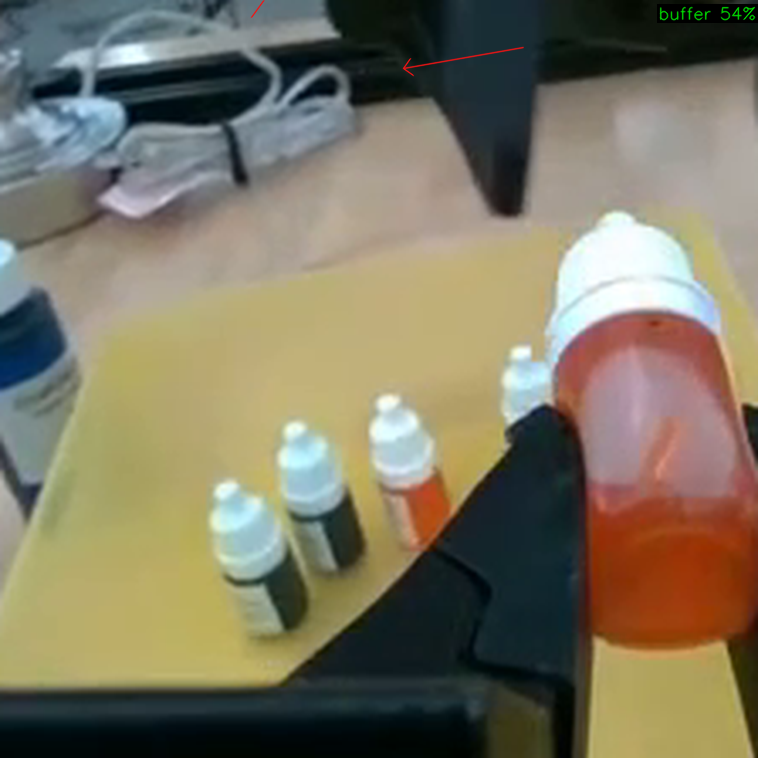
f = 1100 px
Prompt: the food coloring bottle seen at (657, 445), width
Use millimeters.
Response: 14

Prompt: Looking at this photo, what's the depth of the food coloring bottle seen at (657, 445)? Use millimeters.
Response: 93

